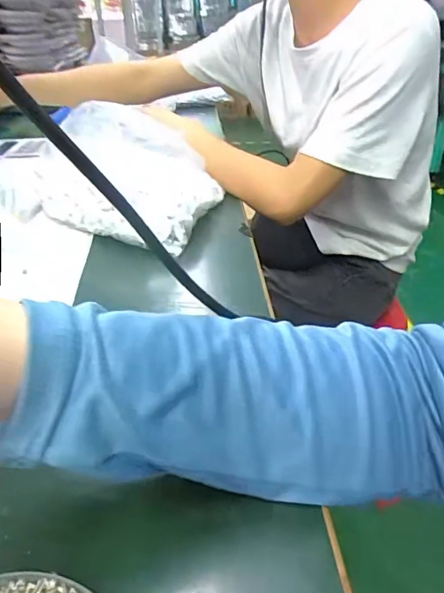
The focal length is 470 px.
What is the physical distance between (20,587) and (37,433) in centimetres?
7.3

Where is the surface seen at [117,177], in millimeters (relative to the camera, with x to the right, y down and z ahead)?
(-123, -139, 551)

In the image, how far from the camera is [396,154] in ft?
2.195

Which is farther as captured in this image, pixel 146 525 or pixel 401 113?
pixel 401 113

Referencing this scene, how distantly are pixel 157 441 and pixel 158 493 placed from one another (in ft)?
0.200

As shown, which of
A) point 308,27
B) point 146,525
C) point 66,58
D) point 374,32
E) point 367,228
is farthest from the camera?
point 66,58

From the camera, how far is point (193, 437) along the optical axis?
22.9 cm

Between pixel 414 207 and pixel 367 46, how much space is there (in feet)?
0.989

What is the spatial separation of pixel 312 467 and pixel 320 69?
0.610 meters

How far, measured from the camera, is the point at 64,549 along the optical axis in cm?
24.2

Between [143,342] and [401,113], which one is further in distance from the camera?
[401,113]

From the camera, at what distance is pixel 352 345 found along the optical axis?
0.265 meters

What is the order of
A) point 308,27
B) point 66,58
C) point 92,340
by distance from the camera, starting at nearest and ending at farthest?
1. point 92,340
2. point 308,27
3. point 66,58

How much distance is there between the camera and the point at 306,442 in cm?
24.5

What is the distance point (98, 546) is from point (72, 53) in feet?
5.161

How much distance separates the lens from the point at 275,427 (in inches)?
9.47

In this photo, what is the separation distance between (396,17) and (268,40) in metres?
0.258

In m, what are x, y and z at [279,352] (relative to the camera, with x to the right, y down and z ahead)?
(0.030, 0.030, 0.249)

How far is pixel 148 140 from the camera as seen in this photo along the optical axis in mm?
620

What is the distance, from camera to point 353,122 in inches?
24.46

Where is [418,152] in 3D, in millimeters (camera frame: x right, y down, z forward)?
(316, -231, 753)

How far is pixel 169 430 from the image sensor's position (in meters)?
0.222

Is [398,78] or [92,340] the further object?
[398,78]
